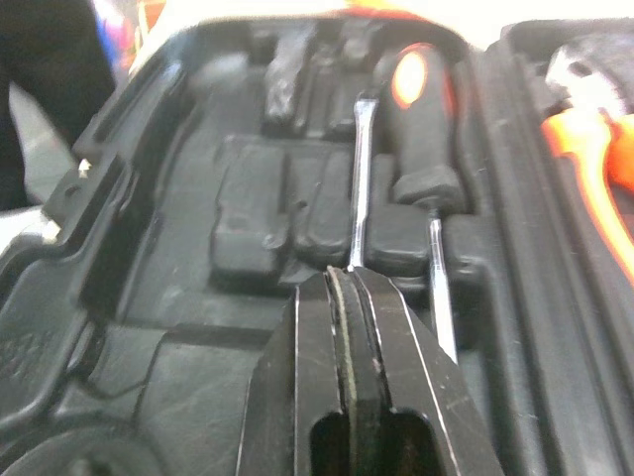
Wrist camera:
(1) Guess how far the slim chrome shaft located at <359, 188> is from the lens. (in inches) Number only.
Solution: 4.9
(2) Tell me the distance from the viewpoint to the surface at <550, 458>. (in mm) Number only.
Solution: 76
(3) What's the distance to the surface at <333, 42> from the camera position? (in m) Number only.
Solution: 0.188
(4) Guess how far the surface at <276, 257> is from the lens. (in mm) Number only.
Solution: 114
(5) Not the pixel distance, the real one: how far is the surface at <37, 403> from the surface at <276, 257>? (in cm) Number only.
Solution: 6.7
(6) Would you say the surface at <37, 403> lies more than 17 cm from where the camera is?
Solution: No.
